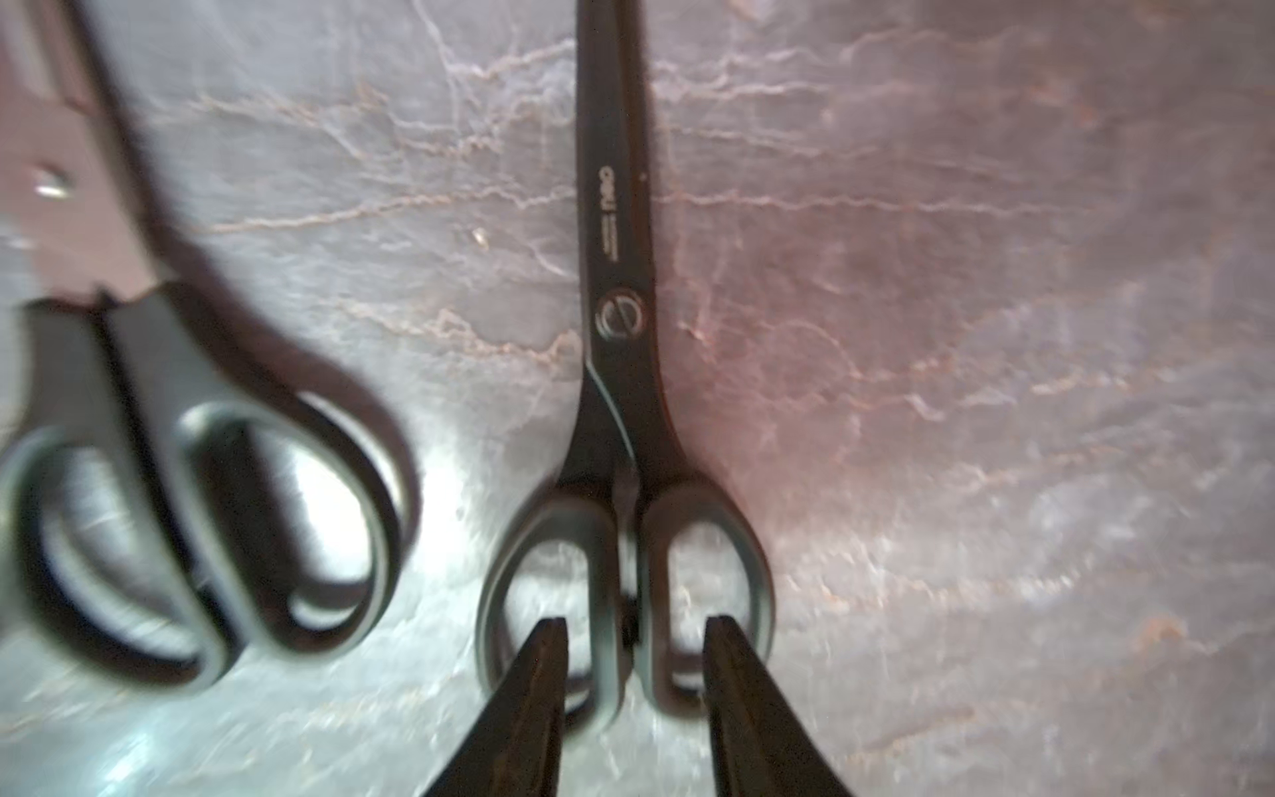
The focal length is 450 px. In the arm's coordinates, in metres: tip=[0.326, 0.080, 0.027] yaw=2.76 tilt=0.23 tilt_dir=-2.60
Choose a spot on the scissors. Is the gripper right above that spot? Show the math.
Scissors: pixel (621, 433)
Spot straight below the gripper: (627, 615)
Error right in the image: about -0.002 m
Error up in the image: about 0.041 m
Image right, in the arm's axes = (cos(yaw), sin(yaw)) = (cos(2.76), sin(2.76)) = (-0.928, 0.372)
Image up, in the arm's axes = (-sin(yaw), cos(yaw)) = (-0.372, -0.928)
Move = error right * image right + error up * image up = -0.002 * (-0.928, 0.372) + 0.041 * (-0.372, -0.928) = (-0.013, -0.039) m
New position = tip + move = (0.326, 0.080) + (-0.013, -0.039) = (0.313, 0.041) m
Length of the move = sqrt((-0.013)^2 + (-0.039)^2) = 0.041 m
Lined up (within 0.02 m)? 0.041 >= 0.02, so no
